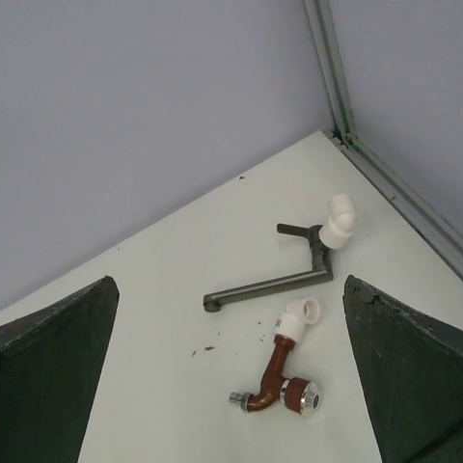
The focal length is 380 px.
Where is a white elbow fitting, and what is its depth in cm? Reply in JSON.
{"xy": [303, 313], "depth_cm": 46.9}
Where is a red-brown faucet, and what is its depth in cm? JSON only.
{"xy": [299, 394], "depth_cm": 41.4}
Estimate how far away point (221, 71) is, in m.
0.61
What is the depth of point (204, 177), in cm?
73.3
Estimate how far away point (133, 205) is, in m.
0.73
